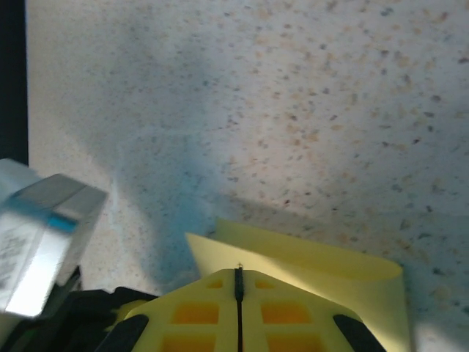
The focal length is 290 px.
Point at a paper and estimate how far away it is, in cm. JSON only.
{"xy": [330, 272], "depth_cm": 10.6}
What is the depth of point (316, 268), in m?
0.11
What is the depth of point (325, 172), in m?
0.10
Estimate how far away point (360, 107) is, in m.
0.09
